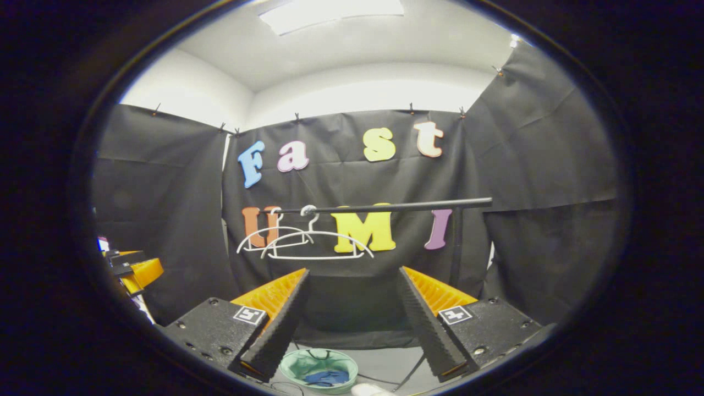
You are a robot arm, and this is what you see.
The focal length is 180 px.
**Need depth of pixel (369, 139) from the camera. Measure in centimeters.**
Depth: 105.3 centimeters.

**How far is pixel (268, 90) from me, looking through this camera? Measure in centimeters.**
I'd say 160.5 centimeters.

**Is pixel (441, 107) nearer than 200 centimeters to the camera or not? Write 1 for yes and 0 for no.**
1

**Measure how far pixel (441, 107) and pixel (268, 90) are from each other. Measure in centimeters.**
Straight line: 198.2 centimeters.

**What distance is pixel (429, 189) from the camera at? Measure in centimeters.**
It's 96.6 centimeters away.

**Find the depth of pixel (367, 102). Measure in centimeters.**
Looks like 132.3 centimeters.

**Guess how far pixel (394, 325) is from the lens. Measure in centimeters.**
87.2 centimeters, roughly.

